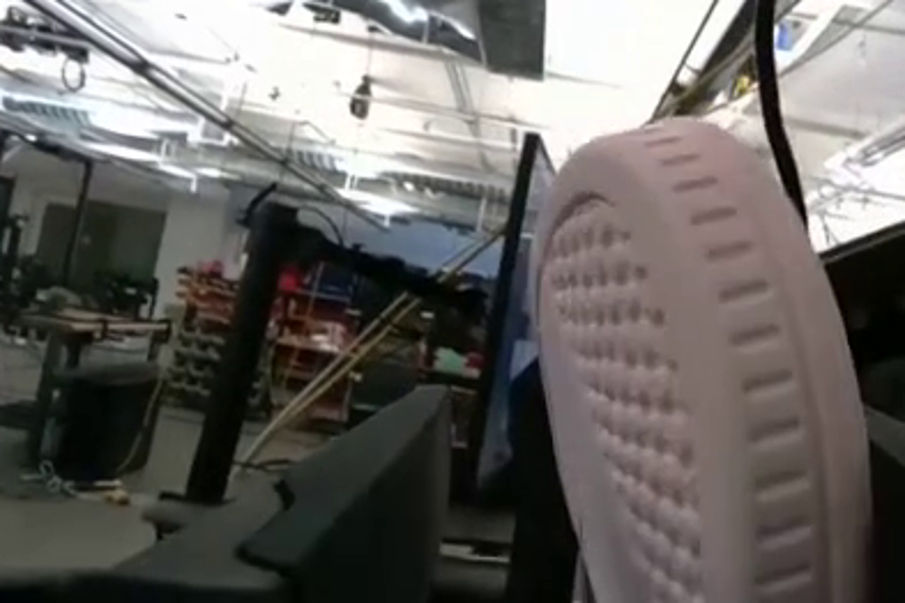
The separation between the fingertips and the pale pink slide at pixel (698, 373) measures 3 centimetres.
